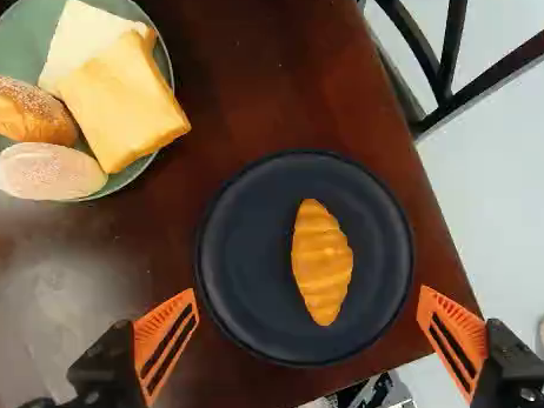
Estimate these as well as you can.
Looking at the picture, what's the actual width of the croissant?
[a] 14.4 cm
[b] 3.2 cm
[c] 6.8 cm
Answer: [c] 6.8 cm
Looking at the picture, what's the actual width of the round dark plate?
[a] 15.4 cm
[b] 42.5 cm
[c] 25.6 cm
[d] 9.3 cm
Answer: [c] 25.6 cm
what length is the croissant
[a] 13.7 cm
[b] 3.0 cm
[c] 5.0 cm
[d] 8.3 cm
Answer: [a] 13.7 cm
